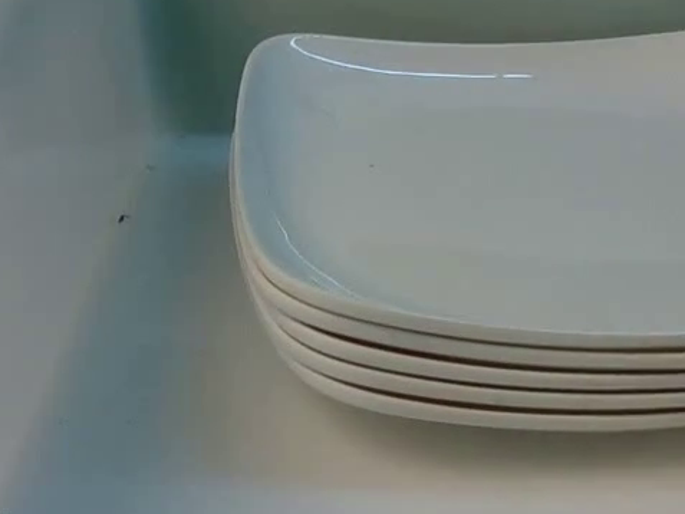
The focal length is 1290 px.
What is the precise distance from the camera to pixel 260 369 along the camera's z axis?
42.8cm

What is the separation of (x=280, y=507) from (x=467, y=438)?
0.218ft

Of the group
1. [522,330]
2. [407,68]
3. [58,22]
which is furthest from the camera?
[407,68]

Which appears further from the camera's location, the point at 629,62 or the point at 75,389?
the point at 629,62

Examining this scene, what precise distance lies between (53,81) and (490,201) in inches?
6.10

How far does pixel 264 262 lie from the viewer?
0.38m

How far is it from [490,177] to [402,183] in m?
0.03

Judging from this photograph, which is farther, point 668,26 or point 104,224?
point 668,26

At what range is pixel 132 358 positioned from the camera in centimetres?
43.3

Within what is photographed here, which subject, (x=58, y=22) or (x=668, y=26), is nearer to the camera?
(x=58, y=22)

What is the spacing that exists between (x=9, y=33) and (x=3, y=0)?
1.0 centimetres

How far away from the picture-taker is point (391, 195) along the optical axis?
450 millimetres

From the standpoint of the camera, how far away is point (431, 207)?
44.6cm

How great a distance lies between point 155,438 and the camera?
0.39m

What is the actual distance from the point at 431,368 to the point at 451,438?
41mm

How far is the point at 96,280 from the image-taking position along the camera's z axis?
469mm

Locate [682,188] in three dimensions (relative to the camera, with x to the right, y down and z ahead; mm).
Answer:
(121, -24, 467)

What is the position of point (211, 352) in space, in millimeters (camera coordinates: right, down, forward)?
(-44, 32, 436)

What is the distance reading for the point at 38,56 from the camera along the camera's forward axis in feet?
1.41

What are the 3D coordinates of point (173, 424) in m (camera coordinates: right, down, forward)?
(-0.053, 0.052, 0.400)

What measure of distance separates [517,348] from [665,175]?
0.470 feet

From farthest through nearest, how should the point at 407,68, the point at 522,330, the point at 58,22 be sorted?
1. the point at 407,68
2. the point at 58,22
3. the point at 522,330

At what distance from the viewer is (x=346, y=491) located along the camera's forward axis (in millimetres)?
371
